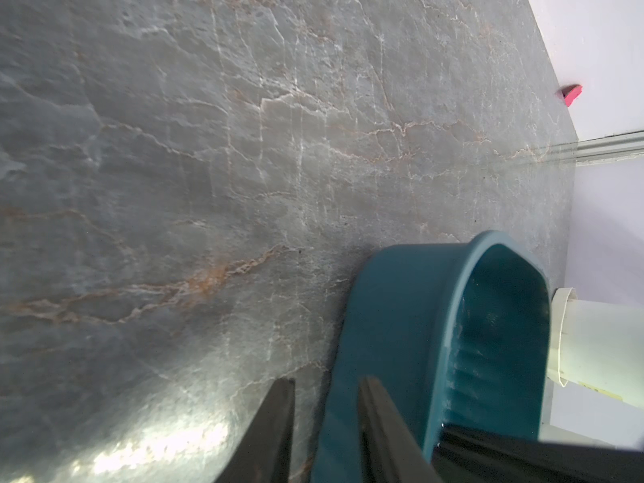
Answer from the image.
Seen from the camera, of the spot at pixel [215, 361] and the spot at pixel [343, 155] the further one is the spot at pixel [343, 155].
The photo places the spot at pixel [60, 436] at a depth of 8.3 cm.
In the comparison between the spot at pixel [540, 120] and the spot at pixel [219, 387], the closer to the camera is the spot at pixel [219, 387].
